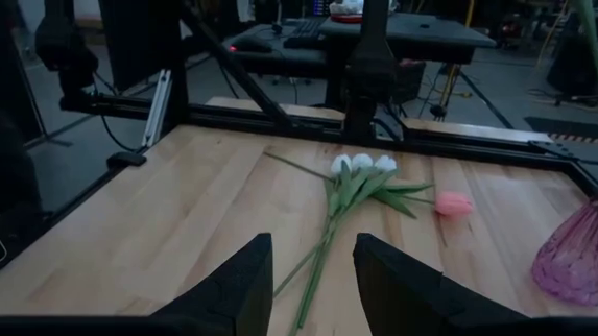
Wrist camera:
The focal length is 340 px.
Input: What lateral offset separates the pink vase @ column 582, row 260 from the gripper's fingertips? No need to be exact. Spell it out.
Output: twenty-seven centimetres right
Input: To aim the TCP right at the pink vase @ column 582, row 260, is that up or down in the image?
Output: down
Input: what's the forward distance to the pink vase @ column 582, row 260 from the fingertips along the tool axis
No need to be exact. Spell it out.
Output: eighteen centimetres
